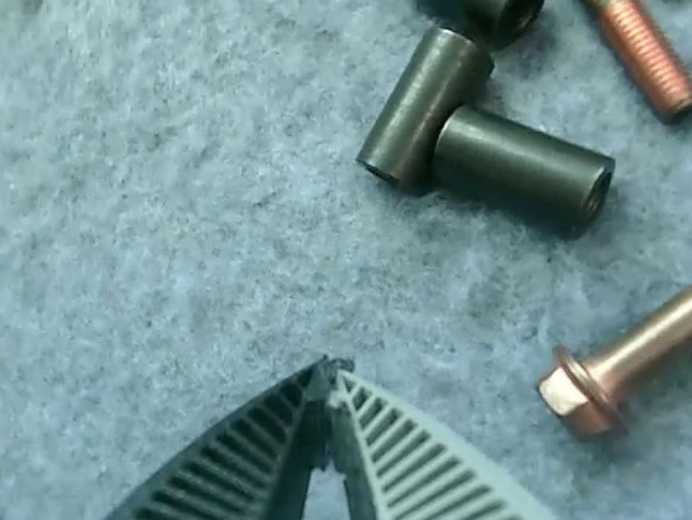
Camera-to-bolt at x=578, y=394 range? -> 12.0 cm
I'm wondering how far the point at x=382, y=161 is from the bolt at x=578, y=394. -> 6.3 cm
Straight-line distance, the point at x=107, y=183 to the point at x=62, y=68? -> 4.5 cm
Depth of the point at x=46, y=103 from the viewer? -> 21.2 cm
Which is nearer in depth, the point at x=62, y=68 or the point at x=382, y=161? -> the point at x=382, y=161
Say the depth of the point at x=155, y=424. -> 17.5 cm
